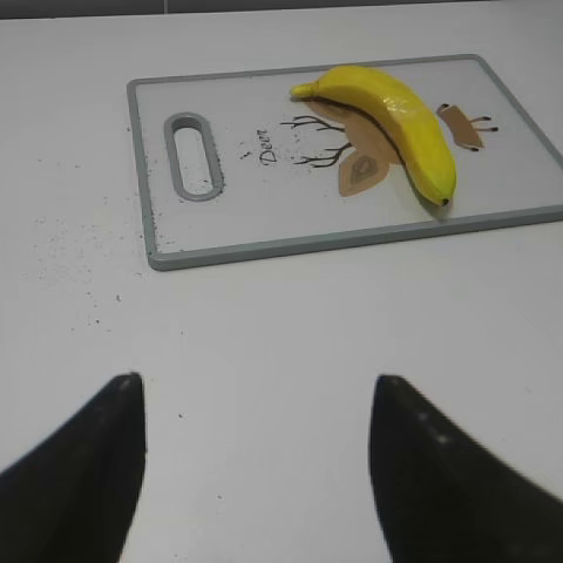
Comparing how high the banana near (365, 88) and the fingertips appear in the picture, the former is higher.
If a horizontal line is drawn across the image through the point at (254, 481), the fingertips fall above it.
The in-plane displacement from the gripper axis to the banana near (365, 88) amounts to 9.6 centimeters right and 4.1 centimeters up.
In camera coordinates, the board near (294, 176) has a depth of 46.7 centimeters.
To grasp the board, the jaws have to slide right.
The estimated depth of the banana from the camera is 49.4 centimeters.
